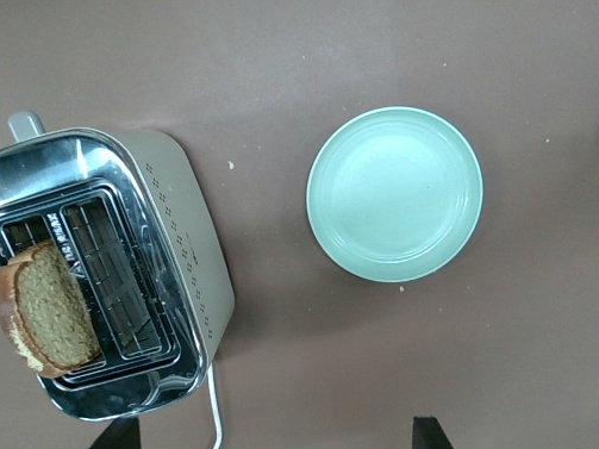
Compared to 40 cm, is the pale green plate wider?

No.

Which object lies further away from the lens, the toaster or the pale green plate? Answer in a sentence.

In this photo, of the toaster and the pale green plate, the more distant one is the pale green plate.

